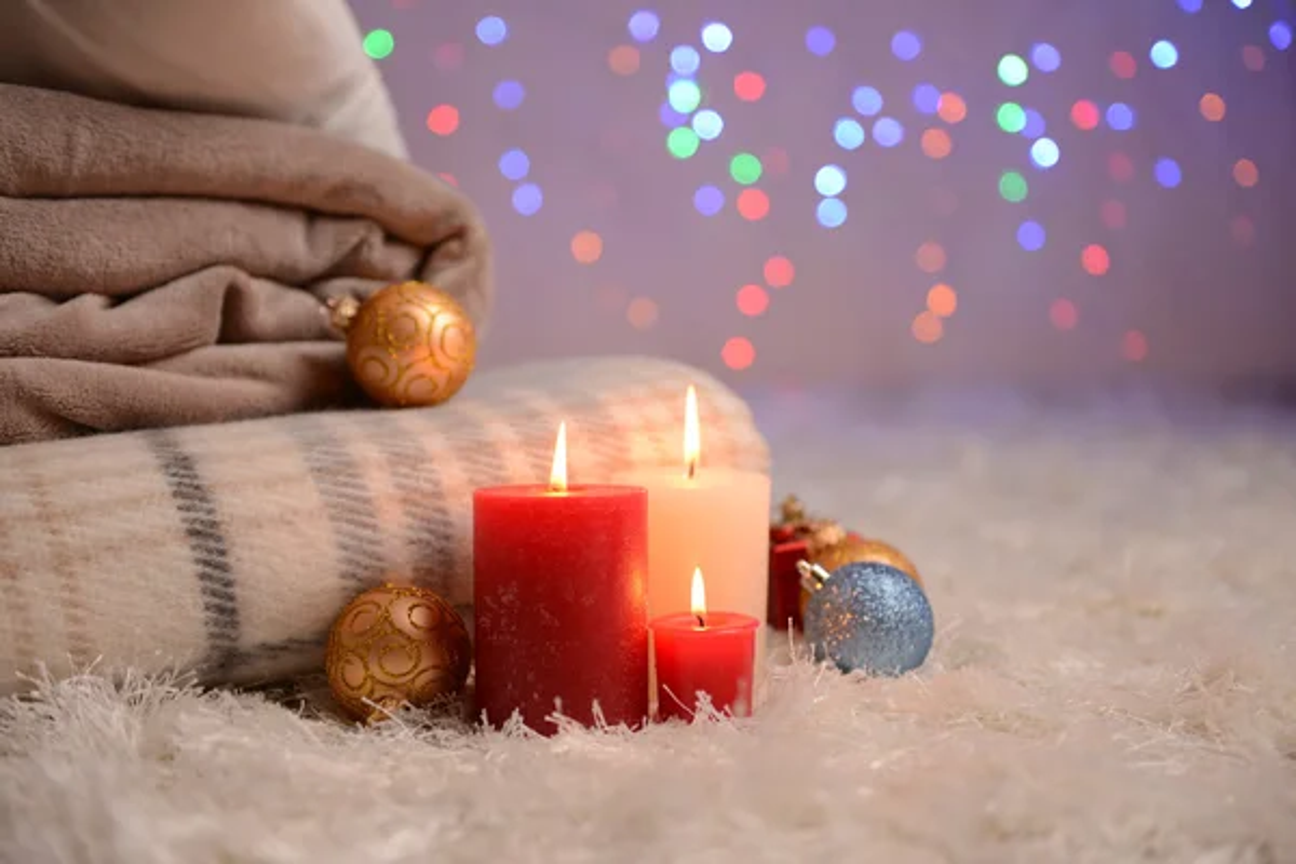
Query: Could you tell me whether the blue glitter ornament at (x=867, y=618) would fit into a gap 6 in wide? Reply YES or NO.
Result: YES
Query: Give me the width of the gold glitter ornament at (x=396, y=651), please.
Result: 2.2 in
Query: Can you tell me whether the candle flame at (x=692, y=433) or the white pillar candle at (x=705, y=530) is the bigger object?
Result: the white pillar candle
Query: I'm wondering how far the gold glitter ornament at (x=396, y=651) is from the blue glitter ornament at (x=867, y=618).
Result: 7.8 in
